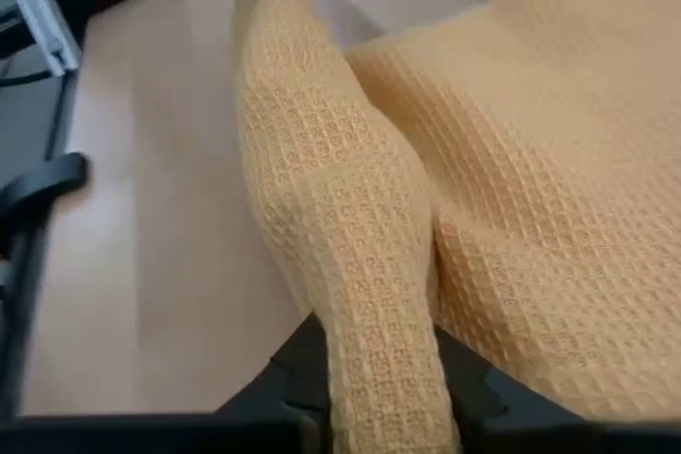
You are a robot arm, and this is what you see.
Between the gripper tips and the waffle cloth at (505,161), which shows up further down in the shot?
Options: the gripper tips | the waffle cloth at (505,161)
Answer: the gripper tips
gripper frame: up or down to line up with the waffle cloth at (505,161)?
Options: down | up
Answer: up
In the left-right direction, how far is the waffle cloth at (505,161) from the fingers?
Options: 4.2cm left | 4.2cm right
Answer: 4.2cm right
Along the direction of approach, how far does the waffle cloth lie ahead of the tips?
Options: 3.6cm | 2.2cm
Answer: 3.6cm
